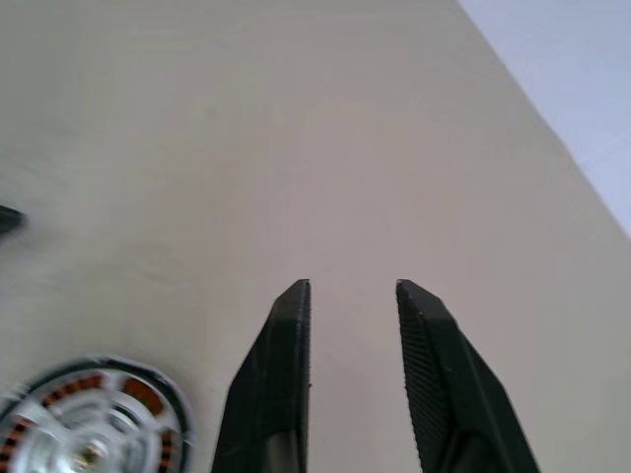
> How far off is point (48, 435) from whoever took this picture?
17.9 centimeters
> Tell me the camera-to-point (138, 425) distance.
19.1 centimeters
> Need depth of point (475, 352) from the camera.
7.4 centimeters
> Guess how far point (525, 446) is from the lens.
6.1 centimeters
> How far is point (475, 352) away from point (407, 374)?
1.9 centimeters
